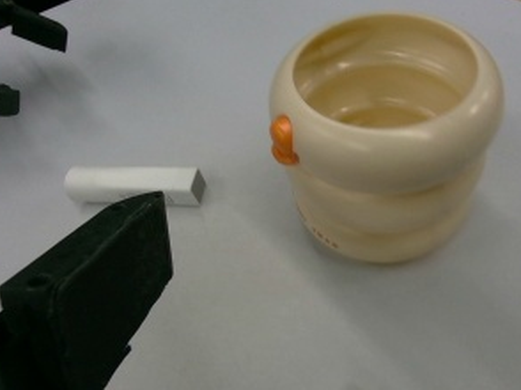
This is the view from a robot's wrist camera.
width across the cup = 8.7 centimeters.
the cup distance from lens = 14.2 centimeters.
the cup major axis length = 12.5 centimeters.
